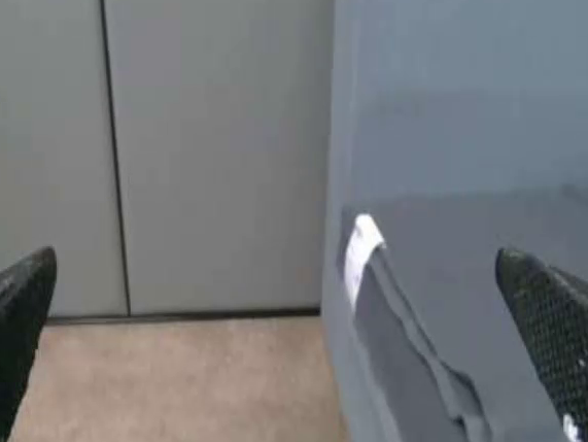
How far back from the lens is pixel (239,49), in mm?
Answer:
906
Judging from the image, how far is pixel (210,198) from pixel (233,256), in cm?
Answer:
10.7
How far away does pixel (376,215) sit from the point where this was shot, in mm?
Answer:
680
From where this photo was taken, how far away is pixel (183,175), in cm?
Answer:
96.5
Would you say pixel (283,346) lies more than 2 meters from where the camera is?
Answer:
No
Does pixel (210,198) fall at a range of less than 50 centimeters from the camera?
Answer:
No
